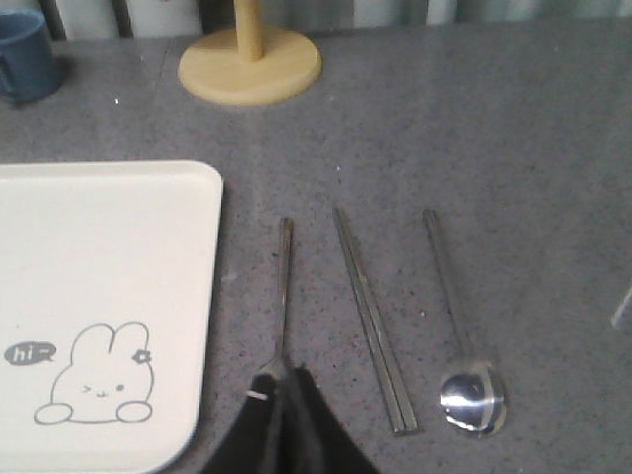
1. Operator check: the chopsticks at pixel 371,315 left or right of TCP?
right
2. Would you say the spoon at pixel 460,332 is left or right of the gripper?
right
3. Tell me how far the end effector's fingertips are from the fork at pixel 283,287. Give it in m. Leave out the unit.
0.271
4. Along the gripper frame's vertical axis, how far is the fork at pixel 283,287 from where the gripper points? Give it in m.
down 0.082
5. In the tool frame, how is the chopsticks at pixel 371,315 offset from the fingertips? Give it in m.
right 0.059, down 0.090, forward 0.233
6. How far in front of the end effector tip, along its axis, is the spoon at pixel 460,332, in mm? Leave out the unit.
221
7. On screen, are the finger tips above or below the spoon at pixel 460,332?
Below
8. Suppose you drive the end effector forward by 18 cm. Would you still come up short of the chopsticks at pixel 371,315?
Yes
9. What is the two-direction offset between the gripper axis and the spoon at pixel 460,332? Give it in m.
right 0.113, down 0.096
